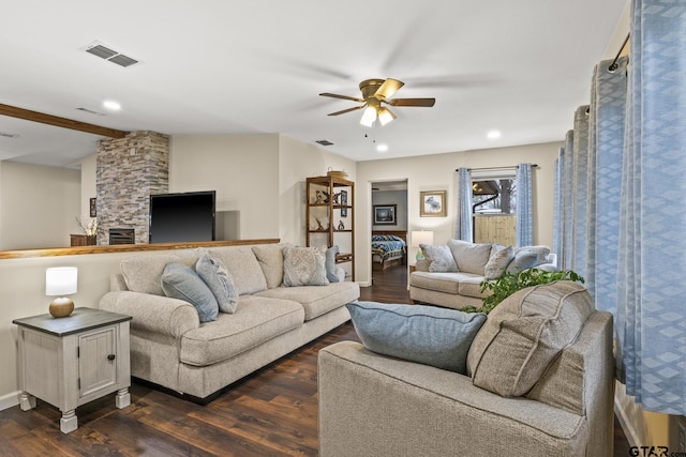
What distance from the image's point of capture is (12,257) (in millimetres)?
2244

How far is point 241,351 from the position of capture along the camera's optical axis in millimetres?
2494

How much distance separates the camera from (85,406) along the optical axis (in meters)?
2.30

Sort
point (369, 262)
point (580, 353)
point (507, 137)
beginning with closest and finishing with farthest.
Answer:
point (580, 353), point (507, 137), point (369, 262)

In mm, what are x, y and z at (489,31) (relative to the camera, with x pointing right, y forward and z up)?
(986, 2326, 1330)

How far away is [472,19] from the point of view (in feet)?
7.20

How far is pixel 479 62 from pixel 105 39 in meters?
2.77

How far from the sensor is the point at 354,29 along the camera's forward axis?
231 cm

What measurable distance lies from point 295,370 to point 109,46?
2.85 m

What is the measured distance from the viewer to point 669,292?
3.87ft

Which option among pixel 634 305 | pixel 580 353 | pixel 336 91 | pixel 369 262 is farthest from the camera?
pixel 369 262

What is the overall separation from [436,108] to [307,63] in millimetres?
1699

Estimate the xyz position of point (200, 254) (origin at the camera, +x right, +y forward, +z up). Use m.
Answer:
(-1.32, 3.20, -0.24)

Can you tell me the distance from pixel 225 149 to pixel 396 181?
3357mm

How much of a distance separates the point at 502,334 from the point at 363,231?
5.90 m

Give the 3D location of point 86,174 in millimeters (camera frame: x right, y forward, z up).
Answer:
(-4763, 6402, 994)

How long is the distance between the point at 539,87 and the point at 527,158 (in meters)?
2.59

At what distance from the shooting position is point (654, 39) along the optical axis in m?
1.23

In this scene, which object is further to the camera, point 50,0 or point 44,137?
point 44,137

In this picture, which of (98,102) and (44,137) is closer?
(98,102)

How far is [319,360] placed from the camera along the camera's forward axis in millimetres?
1455

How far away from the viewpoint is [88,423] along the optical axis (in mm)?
2094
